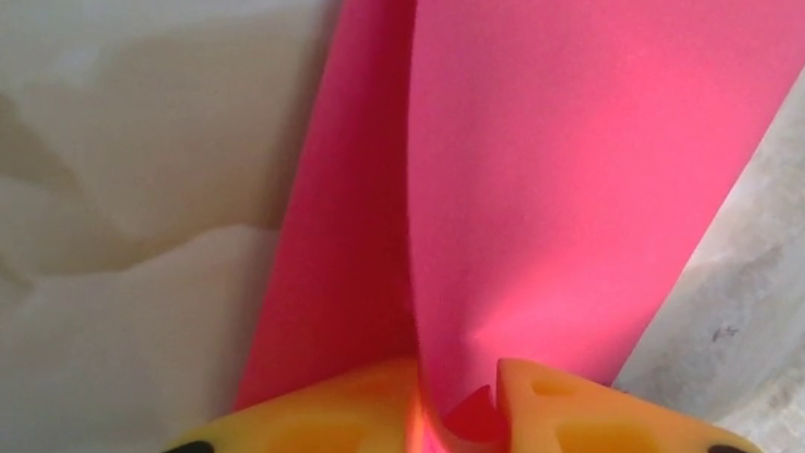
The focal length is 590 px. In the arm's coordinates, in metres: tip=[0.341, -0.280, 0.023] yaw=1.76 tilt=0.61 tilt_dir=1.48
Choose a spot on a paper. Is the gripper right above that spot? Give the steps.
Paper: pixel (592, 57)
Spot straight below the gripper: (456, 378)
Gap right in the image ≈ 0.025 m
Gap up in the image ≈ 0.048 m
Image right, in the arm's axes = (cos(yaw), sin(yaw)) = (cos(1.76), sin(1.76)) = (-0.188, 0.982)
Image up, in the arm's axes = (-sin(yaw), cos(yaw)) = (-0.982, -0.188)
Move = gap right × image right + gap up × image up = 0.025 × (-0.188, 0.982) + 0.048 × (-0.982, -0.188) = (-0.052, 0.016) m
Target = tip + move = (0.341, -0.280) + (-0.052, 0.016) = (0.289, -0.264) m
Distance to move = √((-0.052)² + 0.016²) = 0.054 m
Lined up (within 0.02 m)? 0.054 ≥ 0.02, so no
